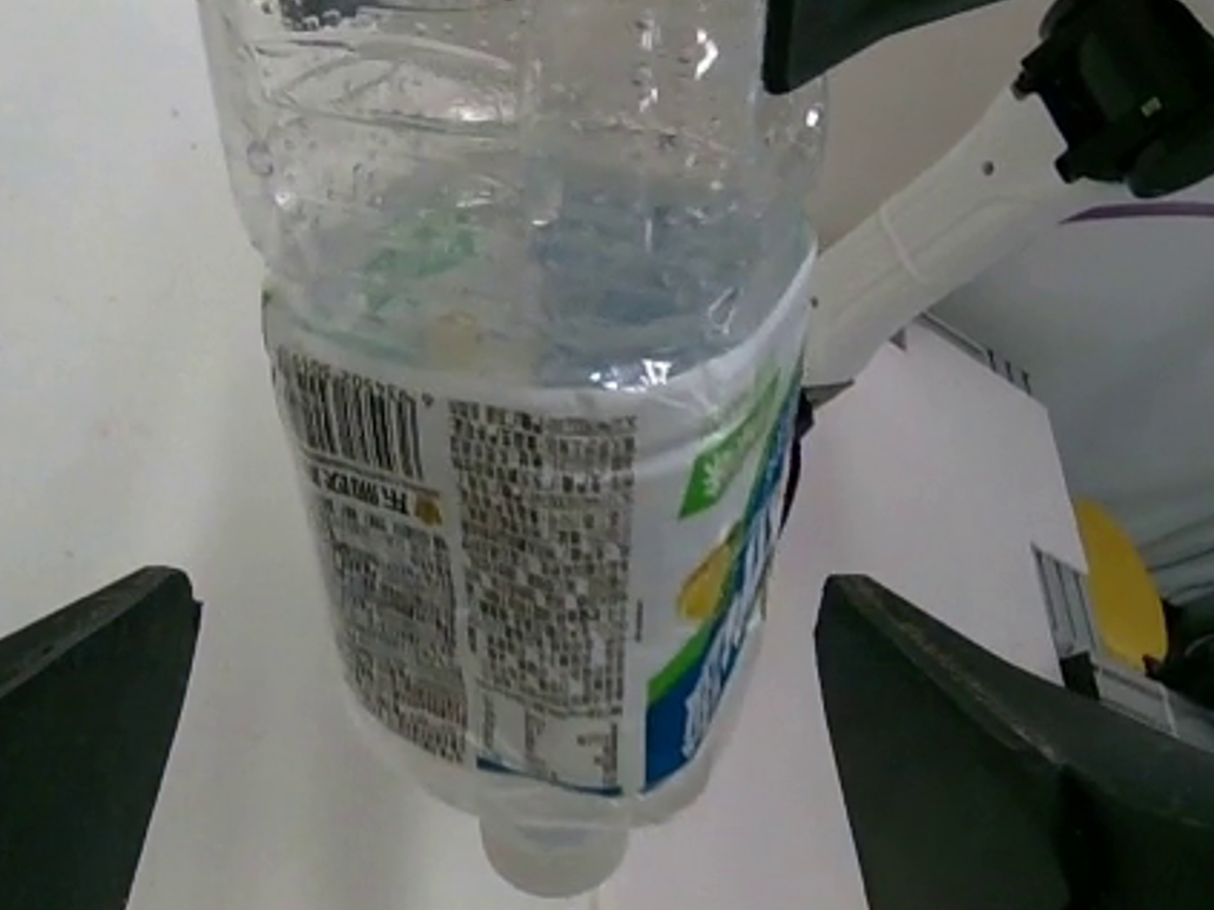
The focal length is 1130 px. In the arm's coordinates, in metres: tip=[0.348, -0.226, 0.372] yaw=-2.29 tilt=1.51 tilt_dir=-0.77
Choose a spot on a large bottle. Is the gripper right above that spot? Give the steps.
Large bottle: pixel (532, 566)
Going straight down, the gripper lands at: (497, 596)
Gap right in the picture ≈ -0.002 m
Gap up in the picture ≈ -0.001 m
Picture right, in the arm's axes = (cos(yaw), sin(yaw)) = (cos(-2.29), sin(-2.29)) = (-0.659, -0.752)
Picture up, in the arm's axes = (-sin(yaw), cos(yaw)) = (0.752, -0.659)
Move = gap right × picture right + gap up × picture up = -0.002 × (-0.659, -0.752) + (-0.001) × (0.752, -0.659) = (0.001, 0.002) m
Target = tip + move = (0.348, -0.226) + (0.001, 0.002) = (0.349, -0.224) m
Length of the move = √(0.001² + 0.002²) = 0.002 m
Lined up (within 0.02 m)? 0.002 < 0.02, so yes
